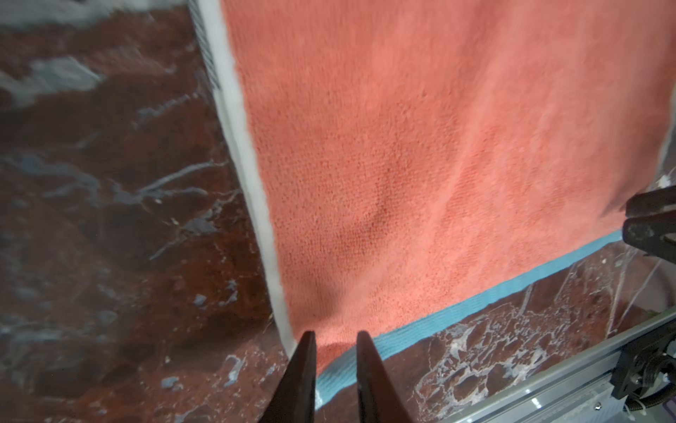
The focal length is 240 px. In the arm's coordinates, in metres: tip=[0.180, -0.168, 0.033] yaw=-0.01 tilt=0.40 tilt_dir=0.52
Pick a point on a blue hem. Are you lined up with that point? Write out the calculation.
Blue hem: at (475, 304)
Where the gripper would land: (320, 315)
Offset right in the image ≈ 0.103 m
Offset up in the image ≈ -0.020 m (as if seen from straight overhead; perspective puts the point's pixel above the landing spot)
Image right, in the arm's axes = (cos(yaw), sin(yaw)) = (cos(-0.01), sin(-0.01)) = (1.000, -0.010)
Image up, in the arm's axes = (-sin(yaw), cos(yaw)) = (0.010, 1.000)
Move = offset right × image right + offset up × image up = 0.103 × (1.000, -0.010) + (-0.020) × (0.010, 1.000) = (0.103, -0.021) m
Target = tip + move = (0.180, -0.168) + (0.103, -0.021) = (0.283, -0.189) m
Length of the move = √(0.103² + (-0.021)²) = 0.105 m
Lined up (within 0.02 m)? 0.105 ≥ 0.02, so no
